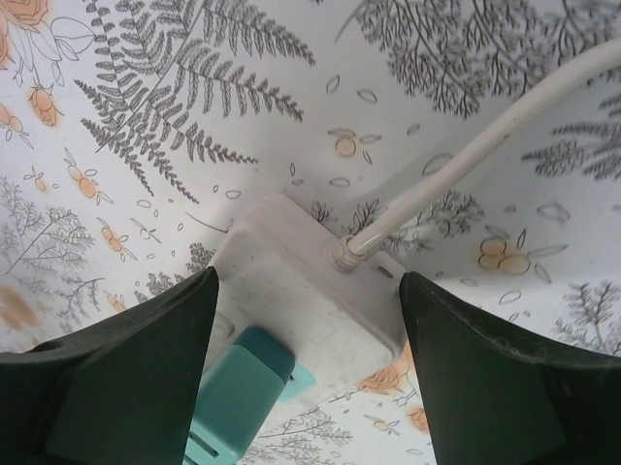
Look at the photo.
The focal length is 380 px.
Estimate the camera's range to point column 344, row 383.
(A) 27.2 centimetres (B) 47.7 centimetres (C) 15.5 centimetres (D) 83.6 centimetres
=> (C) 15.5 centimetres
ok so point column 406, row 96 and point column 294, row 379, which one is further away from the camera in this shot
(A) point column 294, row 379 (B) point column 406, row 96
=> (A) point column 294, row 379
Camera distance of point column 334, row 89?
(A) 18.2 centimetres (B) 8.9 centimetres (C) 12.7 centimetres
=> (C) 12.7 centimetres
